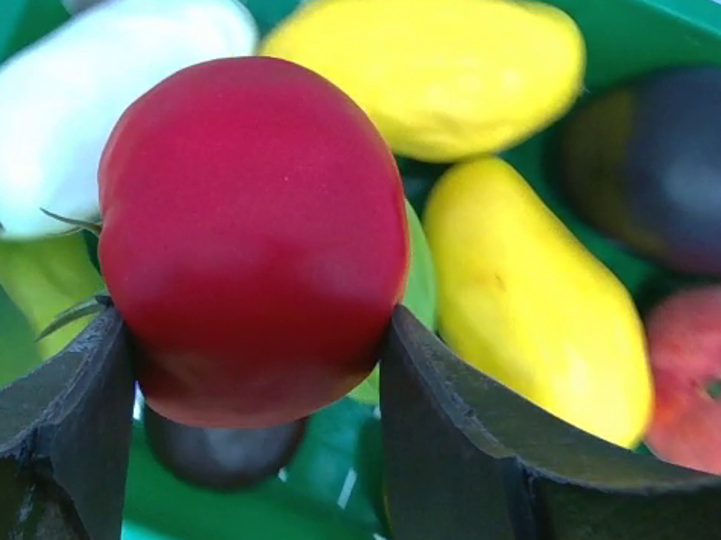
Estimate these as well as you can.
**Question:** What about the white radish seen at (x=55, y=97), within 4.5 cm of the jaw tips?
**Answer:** No.

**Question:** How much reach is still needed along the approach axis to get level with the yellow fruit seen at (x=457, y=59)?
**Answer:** ~10.8 cm.

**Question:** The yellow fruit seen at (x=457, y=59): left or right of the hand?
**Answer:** Right.

